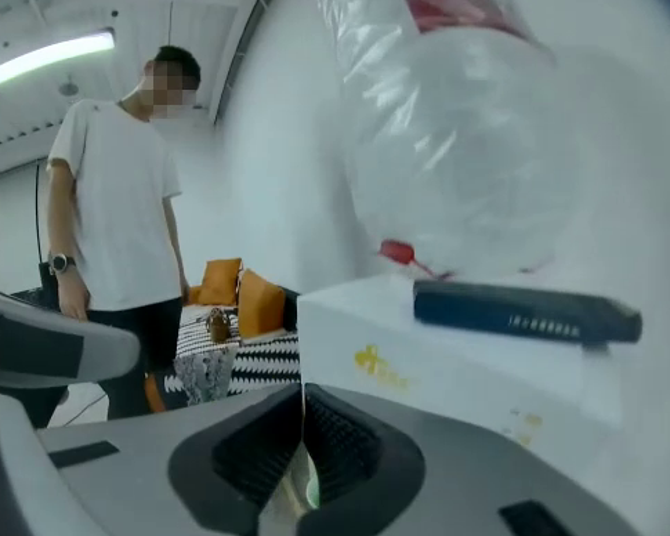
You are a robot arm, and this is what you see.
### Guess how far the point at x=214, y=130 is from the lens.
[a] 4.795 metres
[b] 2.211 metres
[b] 2.211 metres

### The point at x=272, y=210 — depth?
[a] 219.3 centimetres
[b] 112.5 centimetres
[b] 112.5 centimetres

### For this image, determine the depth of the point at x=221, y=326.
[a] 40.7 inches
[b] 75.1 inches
[a] 40.7 inches

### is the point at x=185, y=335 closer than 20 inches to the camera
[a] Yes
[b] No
[b] No

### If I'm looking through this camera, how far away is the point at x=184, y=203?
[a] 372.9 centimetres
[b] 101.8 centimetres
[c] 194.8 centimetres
[c] 194.8 centimetres

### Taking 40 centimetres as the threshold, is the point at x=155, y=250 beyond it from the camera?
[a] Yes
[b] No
[a] Yes

